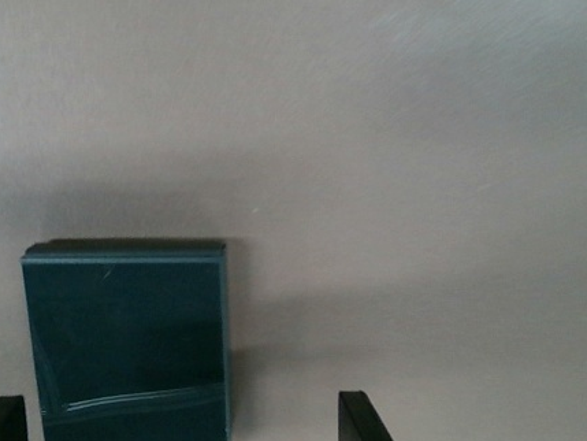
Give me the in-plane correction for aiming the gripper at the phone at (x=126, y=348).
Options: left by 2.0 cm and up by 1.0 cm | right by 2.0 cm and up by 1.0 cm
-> left by 2.0 cm and up by 1.0 cm
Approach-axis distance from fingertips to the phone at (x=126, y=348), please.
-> 1.9 cm
